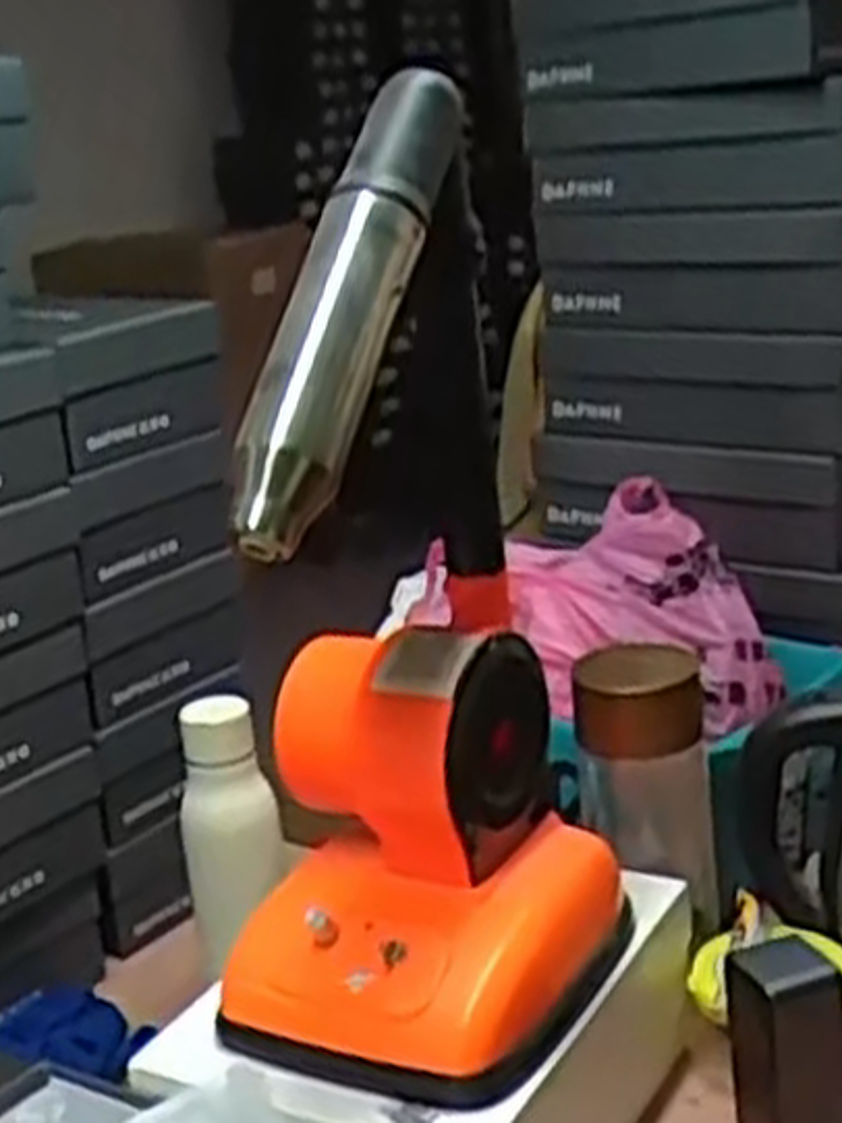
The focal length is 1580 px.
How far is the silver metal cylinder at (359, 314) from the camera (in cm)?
77.8
